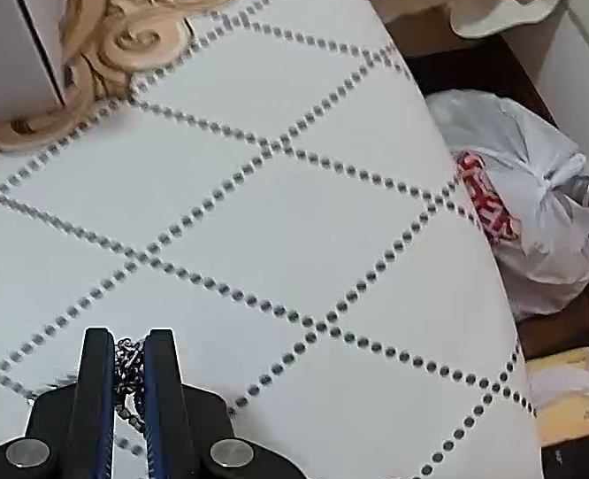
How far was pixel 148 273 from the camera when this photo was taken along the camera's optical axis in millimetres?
176

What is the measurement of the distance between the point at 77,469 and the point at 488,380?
143 mm

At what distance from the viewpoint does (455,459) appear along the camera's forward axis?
0.529 feet

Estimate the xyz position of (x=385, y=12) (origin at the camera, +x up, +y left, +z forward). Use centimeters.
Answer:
(25.0, -11.6, 58.2)

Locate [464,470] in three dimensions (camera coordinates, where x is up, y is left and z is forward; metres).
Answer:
(-0.073, -0.059, 0.160)

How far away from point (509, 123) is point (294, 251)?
1.703 ft

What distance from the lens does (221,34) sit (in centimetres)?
22.4

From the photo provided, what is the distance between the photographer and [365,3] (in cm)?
24.1

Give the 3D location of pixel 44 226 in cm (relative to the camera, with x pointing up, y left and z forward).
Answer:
(0.4, 8.8, 17.9)

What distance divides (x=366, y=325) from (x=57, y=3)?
7.68 inches

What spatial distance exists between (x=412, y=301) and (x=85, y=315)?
0.109 m

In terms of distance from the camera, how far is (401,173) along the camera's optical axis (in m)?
0.202

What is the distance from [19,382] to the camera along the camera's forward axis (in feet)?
0.509

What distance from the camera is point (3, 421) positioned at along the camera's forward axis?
14.9cm

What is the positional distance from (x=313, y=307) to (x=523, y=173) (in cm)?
44.6

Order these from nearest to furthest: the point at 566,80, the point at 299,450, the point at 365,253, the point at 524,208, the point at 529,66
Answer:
the point at 299,450 < the point at 365,253 < the point at 524,208 < the point at 566,80 < the point at 529,66

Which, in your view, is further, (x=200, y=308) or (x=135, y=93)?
(x=135, y=93)

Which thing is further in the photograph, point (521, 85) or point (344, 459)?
point (521, 85)

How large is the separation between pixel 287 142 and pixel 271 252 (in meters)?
0.045

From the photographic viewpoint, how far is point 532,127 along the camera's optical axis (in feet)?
1.944

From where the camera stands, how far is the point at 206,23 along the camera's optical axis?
0.741ft

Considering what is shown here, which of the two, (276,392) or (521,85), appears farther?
(521,85)

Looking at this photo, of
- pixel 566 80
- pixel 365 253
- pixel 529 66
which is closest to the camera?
pixel 365 253
